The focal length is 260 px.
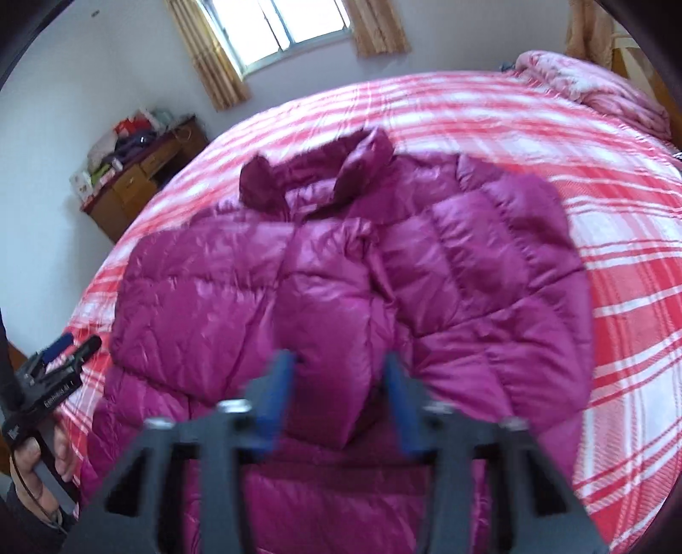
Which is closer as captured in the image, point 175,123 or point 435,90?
point 435,90

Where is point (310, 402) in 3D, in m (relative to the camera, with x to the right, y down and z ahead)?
(-0.010, 0.052, 0.116)

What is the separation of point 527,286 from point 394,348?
0.082m

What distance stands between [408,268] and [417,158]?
0.140m

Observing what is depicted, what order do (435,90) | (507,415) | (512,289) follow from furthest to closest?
(435,90) > (512,289) > (507,415)

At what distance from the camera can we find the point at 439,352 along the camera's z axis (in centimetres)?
12.3

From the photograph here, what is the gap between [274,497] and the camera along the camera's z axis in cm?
10.5

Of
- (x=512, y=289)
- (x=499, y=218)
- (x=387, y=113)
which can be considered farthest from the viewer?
(x=387, y=113)

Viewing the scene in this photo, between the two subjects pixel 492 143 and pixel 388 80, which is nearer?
pixel 492 143

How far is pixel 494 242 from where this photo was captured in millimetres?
133

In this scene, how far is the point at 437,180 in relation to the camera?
0.194 metres

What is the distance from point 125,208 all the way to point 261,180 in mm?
1761

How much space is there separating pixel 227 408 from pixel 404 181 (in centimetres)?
20.7

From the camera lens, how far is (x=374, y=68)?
4.528ft

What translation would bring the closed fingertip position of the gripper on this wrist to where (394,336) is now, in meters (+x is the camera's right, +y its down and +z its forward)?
(0.031, -0.013, 0.003)

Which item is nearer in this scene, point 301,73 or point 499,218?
point 499,218

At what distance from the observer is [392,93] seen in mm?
601

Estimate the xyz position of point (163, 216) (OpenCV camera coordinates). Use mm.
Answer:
(-399, -176, 506)

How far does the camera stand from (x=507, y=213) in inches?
5.32

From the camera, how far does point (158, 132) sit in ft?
5.272

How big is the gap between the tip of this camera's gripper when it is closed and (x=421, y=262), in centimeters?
7.8

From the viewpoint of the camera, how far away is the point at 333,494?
3.93 inches

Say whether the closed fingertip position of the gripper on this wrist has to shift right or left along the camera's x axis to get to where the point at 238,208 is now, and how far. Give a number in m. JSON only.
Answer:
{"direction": "left", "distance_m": 0.114}

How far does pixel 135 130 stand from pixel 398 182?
8.370ft

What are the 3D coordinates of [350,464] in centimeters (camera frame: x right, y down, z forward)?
(0.9, 8.4, 10.7)

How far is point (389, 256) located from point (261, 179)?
175mm

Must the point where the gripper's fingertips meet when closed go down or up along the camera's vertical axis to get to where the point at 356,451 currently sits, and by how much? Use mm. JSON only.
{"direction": "down", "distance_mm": 41}
